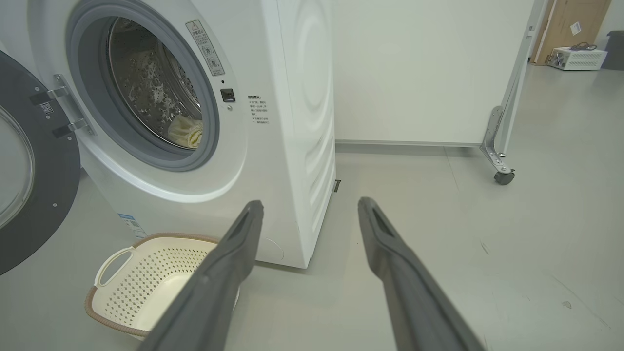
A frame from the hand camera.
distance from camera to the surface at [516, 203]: 0.78 m
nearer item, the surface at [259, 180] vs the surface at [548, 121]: the surface at [259, 180]
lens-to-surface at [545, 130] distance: 1.15 m
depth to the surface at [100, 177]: 0.62 m
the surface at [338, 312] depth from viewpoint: 0.55 m
